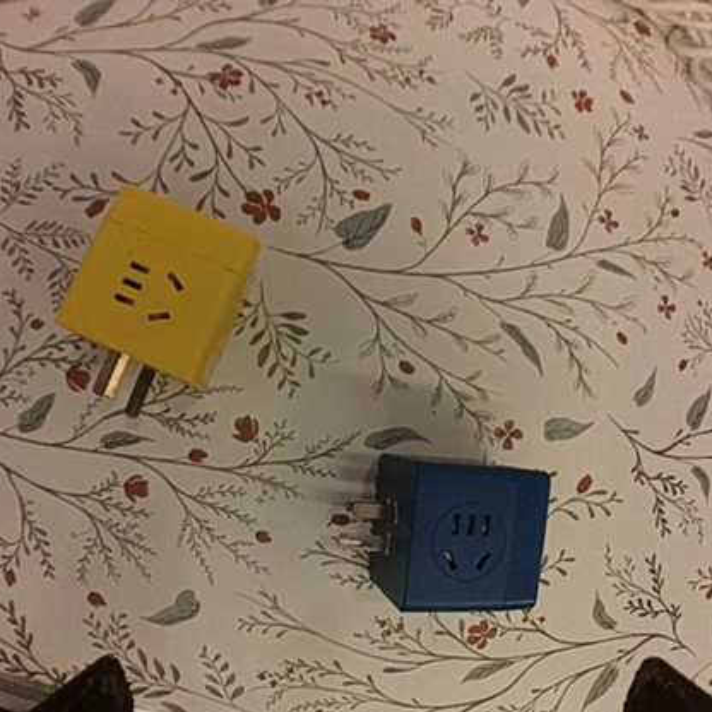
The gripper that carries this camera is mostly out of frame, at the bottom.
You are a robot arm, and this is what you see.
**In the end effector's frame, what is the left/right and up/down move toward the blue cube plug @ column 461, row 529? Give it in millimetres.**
right: 31 millimetres, down: 49 millimetres

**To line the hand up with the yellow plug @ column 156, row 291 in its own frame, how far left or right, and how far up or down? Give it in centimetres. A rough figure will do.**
left: 8 centimetres, up: 4 centimetres

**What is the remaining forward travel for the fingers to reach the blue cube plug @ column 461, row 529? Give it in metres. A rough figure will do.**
0.12 metres

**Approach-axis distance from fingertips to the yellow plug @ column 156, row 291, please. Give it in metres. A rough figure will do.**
0.13 metres

